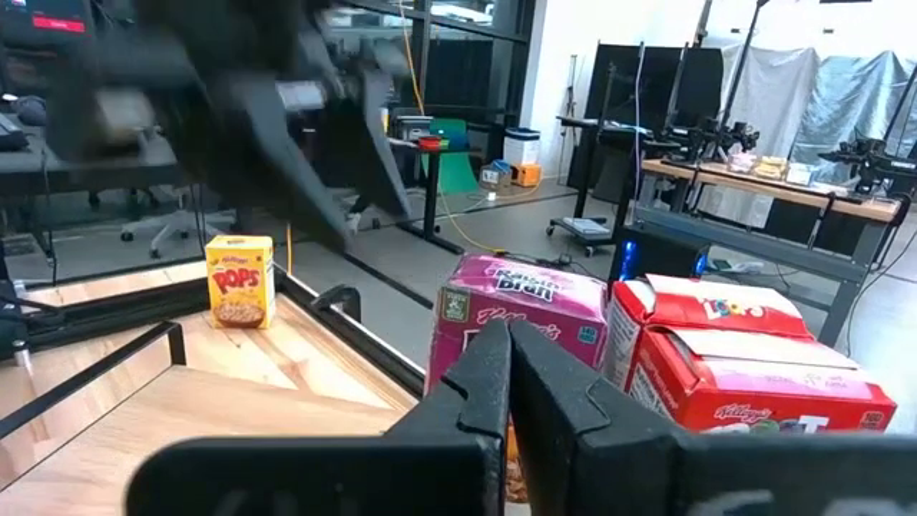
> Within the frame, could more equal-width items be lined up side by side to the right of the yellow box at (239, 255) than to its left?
Yes
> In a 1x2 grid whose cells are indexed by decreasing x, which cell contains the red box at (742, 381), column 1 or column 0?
Column 0
